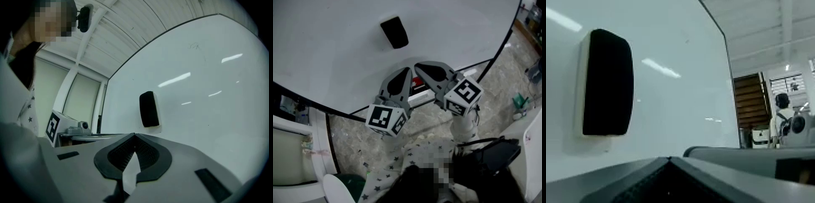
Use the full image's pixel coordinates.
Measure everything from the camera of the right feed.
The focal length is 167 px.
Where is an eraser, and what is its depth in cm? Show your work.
Pixel: (607, 83)
Edge pixels: (576, 82), (632, 85)
Size in pixels = √((632 − 576)² + (85 − 82)²) = 56 px
Actual size ≈ 6.2 cm
Depth = focal length × actual size ÷ size in pixels = 167 × 6.2 ÷ 56 = 18.5 cm
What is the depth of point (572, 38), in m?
0.172
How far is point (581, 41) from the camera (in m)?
0.181
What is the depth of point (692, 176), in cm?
7.8
